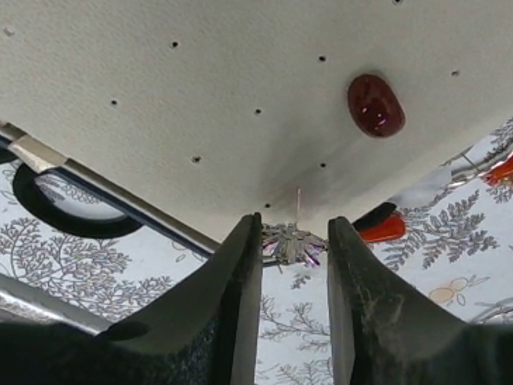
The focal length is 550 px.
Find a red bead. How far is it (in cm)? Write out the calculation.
Position in the image: (375, 110)
Opposite edges: (359, 76), (389, 136)
Apparent span = √((389 - 359)² + (136 - 76)²) = 67 px
True span ≈ 1.6 cm
Distance from the camera = focal length · true span / apparent span = 550 · 1.6 / 67 = 13.1 cm
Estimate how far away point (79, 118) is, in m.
0.126
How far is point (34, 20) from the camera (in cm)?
11.0
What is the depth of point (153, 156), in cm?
13.7
